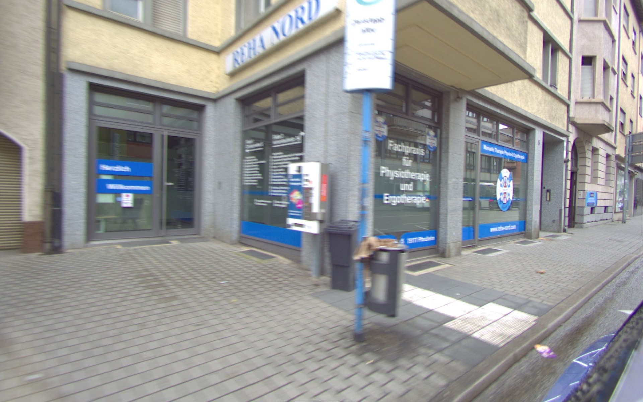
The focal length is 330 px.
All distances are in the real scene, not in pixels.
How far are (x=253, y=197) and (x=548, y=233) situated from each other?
10.7 m

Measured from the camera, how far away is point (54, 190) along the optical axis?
22.2 feet

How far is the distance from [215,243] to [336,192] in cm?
417

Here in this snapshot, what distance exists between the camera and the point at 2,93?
6155 millimetres

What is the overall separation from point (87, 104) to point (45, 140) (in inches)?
42.5

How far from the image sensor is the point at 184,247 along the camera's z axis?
7.47m

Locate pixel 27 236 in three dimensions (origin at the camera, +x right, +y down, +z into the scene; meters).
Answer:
(-5.61, 0.73, 6.44)

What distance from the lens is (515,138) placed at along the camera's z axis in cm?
974

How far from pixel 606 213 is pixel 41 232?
23198mm

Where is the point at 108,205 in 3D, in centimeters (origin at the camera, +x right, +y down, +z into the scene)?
(-467, 18, 745)

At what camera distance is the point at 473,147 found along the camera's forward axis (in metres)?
8.25

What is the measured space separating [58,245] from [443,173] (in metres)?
8.08

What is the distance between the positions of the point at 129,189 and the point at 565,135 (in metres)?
14.6

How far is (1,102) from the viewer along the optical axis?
6156mm

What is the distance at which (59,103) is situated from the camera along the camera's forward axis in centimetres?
674

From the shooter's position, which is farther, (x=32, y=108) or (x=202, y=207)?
(x=202, y=207)

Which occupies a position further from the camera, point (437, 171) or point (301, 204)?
point (437, 171)

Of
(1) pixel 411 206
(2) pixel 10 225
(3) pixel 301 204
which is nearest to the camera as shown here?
(3) pixel 301 204

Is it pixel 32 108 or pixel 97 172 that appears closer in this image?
pixel 32 108

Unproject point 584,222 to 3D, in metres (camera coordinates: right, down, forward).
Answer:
(12.07, 1.12, 14.99)

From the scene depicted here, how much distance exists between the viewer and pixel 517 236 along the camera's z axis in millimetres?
10090

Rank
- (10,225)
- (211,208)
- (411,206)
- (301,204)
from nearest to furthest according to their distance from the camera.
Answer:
(301,204) → (411,206) → (10,225) → (211,208)

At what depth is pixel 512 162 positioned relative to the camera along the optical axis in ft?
35.6
